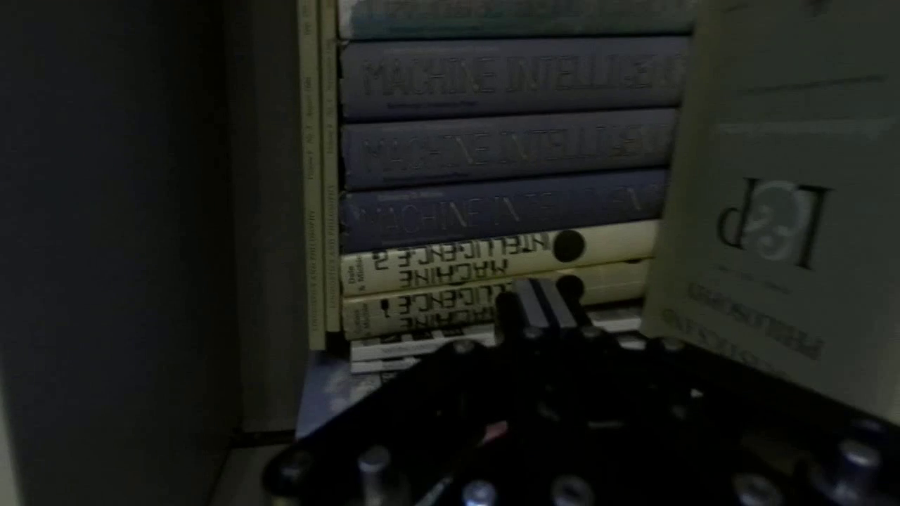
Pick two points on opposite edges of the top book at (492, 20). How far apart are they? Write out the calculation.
True span: about 21.2 cm
Edges: (339, 20), (693, 20)
Span in pixels = 693 - 339 = 354 px
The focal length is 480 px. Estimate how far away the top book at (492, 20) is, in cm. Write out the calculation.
Depth = focal length * true span / span in pixels = 480 * 21.2 / 354 = 28.7 cm
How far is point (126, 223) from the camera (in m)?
0.235
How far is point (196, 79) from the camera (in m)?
0.333
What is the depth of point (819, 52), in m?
0.205
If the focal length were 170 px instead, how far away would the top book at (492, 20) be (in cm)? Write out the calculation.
Depth = focal length * true span / span in pixels = 170 * 21.2 / 354 = 10.2 cm
